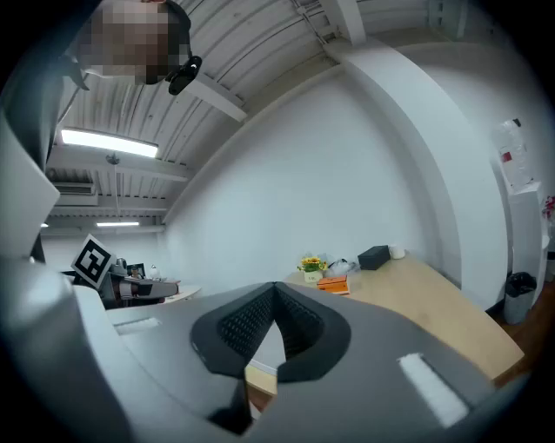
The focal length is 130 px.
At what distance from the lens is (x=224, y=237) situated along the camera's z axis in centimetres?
182.1

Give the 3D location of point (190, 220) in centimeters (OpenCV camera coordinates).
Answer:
(-178.4, -2.2, 239.6)

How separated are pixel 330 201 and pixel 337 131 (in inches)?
26.55

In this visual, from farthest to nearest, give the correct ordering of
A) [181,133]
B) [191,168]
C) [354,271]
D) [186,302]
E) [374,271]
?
[191,168] > [181,133] > [354,271] > [374,271] > [186,302]

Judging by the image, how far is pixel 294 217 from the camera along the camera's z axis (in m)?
1.255

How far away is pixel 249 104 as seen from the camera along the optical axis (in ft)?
4.662

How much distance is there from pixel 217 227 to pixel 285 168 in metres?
1.337

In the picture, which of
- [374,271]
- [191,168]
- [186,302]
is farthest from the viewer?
[191,168]

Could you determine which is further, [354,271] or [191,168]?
[191,168]

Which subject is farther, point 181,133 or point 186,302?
point 181,133

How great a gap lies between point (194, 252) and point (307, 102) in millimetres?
3040

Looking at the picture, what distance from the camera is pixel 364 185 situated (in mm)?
930

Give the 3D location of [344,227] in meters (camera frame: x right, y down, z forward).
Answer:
(0.559, 0.048, 1.019)

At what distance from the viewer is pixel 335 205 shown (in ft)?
3.471

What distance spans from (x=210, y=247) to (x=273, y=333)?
196.0cm

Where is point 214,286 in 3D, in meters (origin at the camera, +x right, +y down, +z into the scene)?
(-1.086, 1.122, 2.015)

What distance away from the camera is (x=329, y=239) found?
1.086 meters

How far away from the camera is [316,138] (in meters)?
1.114

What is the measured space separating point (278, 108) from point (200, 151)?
158.0 centimetres

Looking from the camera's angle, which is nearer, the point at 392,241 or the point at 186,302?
the point at 186,302

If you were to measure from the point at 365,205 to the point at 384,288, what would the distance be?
26.45 inches

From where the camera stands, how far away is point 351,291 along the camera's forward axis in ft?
1.899

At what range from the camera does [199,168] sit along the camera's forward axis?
2.012 metres
